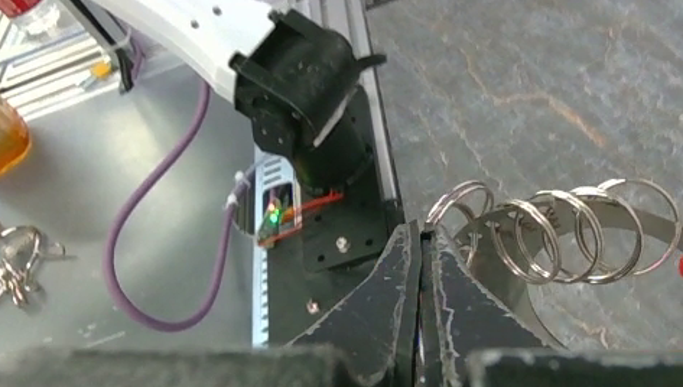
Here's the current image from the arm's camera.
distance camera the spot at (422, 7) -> About 0.655 metres.
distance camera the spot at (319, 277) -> About 0.487 metres.
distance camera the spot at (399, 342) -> About 0.081 metres.
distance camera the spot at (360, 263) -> About 0.484 metres.
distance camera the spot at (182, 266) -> About 0.558 metres.
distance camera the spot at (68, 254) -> About 0.624 metres.
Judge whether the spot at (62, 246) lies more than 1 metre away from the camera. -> No.
